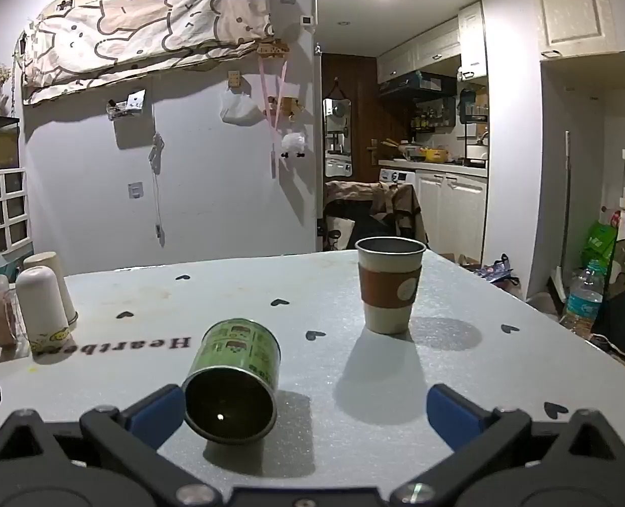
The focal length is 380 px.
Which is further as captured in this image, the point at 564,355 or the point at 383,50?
the point at 383,50

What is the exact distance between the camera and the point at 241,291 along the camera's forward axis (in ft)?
1.904

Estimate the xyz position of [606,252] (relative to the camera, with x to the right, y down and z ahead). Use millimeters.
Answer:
(1384, -49, 1376)

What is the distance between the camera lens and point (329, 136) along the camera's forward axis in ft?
11.231

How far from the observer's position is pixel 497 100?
1724mm

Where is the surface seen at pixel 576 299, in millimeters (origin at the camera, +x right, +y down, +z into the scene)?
(1155, 169, 1340)

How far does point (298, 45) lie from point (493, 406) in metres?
1.306

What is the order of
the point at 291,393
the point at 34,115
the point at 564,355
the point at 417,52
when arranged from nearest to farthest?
the point at 291,393 < the point at 564,355 < the point at 34,115 < the point at 417,52

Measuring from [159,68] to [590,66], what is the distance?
1745 mm

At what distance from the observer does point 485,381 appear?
32.7cm

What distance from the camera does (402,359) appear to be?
0.379m

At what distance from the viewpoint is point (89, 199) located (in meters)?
1.199

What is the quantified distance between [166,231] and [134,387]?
1.049 metres

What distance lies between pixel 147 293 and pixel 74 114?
0.976 metres

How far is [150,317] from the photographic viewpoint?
48.8 centimetres

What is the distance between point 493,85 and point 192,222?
1.684 meters

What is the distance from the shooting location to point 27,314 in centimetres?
37.2

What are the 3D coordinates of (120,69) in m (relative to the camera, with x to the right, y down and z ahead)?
(-0.657, -0.663, 1.073)

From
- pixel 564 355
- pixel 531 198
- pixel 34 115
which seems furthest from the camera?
pixel 531 198

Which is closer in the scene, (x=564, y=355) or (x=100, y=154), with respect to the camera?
(x=564, y=355)

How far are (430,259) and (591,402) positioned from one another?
1.587 ft

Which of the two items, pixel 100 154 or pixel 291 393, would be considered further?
pixel 100 154

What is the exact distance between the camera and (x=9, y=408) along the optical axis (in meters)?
0.265
